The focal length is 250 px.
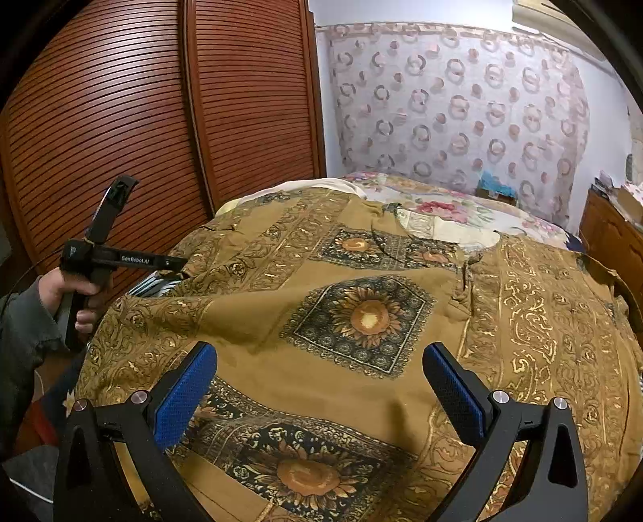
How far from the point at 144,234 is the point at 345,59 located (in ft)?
6.745

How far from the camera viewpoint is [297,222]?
0.383 m

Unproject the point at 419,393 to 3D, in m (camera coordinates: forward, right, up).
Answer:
(0.180, 0.084, -0.100)

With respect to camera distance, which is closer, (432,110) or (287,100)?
(287,100)

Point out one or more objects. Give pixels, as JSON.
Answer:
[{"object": "slatted wooden wardrobe", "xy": [120, 120]}, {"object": "wooden dresser", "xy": [611, 232]}]

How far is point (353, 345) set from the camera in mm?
234

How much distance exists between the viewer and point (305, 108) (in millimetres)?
1090

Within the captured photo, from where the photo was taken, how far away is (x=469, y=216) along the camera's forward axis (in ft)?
3.364

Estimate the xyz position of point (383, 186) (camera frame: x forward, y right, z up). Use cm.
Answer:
(129.4, 35.1, 48.0)

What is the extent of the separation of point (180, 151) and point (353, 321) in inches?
31.61

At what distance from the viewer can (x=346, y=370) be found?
213 mm

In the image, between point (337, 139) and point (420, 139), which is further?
point (337, 139)

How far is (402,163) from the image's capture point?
6.131 ft

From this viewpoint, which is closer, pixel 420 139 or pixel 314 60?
pixel 314 60

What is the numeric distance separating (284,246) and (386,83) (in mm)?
1971

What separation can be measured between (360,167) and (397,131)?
0.493 m

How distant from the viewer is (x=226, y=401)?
0.189 meters

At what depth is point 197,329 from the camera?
22.7 cm
